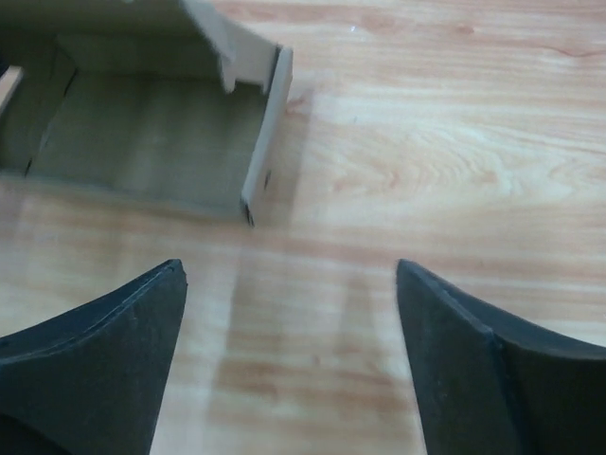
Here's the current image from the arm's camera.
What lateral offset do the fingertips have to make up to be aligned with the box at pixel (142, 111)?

left by 2.9 inches

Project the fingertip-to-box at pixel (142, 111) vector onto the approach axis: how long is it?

4.0 inches

